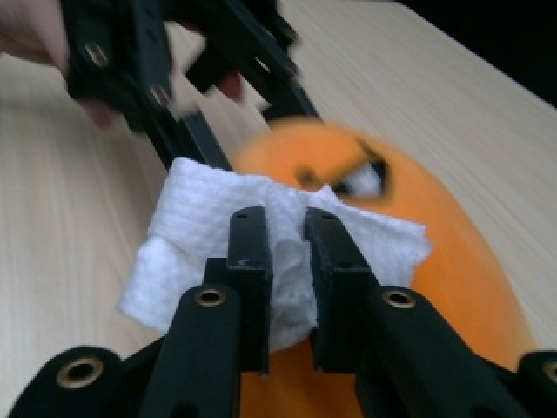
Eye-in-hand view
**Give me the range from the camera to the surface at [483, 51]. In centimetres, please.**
about 150.6 centimetres

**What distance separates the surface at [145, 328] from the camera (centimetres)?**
about 17.2 centimetres

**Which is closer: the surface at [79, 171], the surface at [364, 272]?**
the surface at [364, 272]

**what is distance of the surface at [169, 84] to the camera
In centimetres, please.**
about 12.3 centimetres

